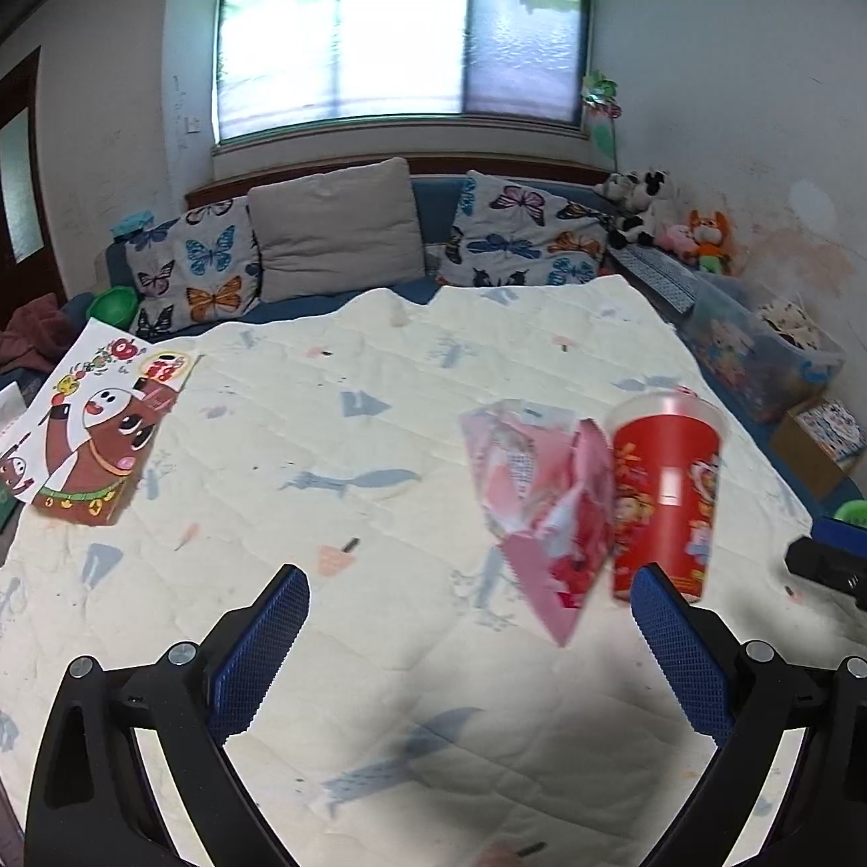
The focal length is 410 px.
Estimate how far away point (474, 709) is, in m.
0.19
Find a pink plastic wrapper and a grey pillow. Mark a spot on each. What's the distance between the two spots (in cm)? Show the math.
Pink plastic wrapper: at (539, 465), depth ~ 25.3 cm
Grey pillow: at (343, 230), depth ~ 122.0 cm
Difference in the image plane ~ 90.7 cm
Depth difference = 122.0 - 25.3 = 96.7 cm
Total distance = sqrt(difference in the image plane**2 + depth difference**2) = sqrt(90.7**2 + 96.7**2) = 132.6 cm
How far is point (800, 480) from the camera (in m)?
0.72
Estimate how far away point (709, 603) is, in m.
0.23
